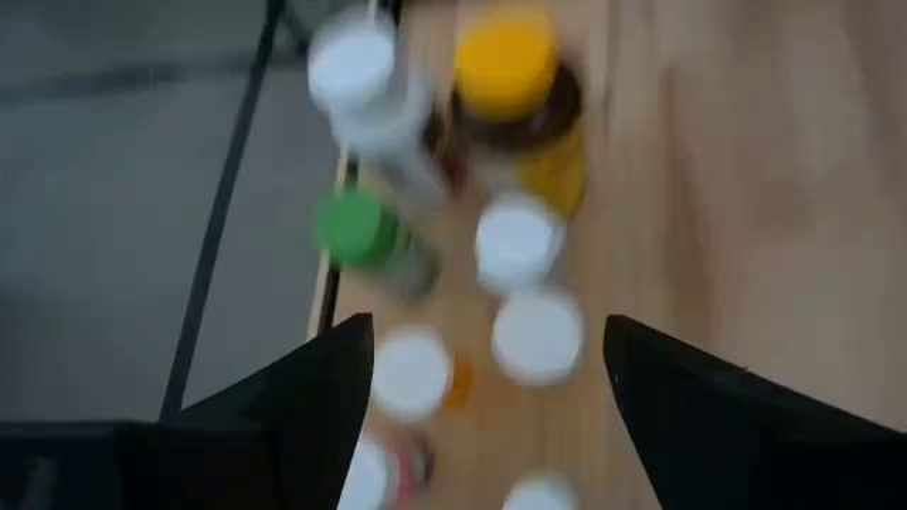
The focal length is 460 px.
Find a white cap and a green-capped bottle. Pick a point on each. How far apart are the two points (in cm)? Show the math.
White cap: at (536, 337), depth ≈ 22.7 cm
Green-capped bottle: at (370, 242), depth ≈ 24.2 cm
Difference across the image ≈ 9.7 cm
Depth difference = 24.2 − 22.7 = 1.5 cm
Distance = √(difference across the image² + depth difference²) = √(9.7² + 1.5²) = 9.8 cm
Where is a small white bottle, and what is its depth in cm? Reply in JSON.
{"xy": [373, 92], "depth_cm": 23.7}
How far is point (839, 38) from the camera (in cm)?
33.9
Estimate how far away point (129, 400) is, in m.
1.472
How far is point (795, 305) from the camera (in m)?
0.297
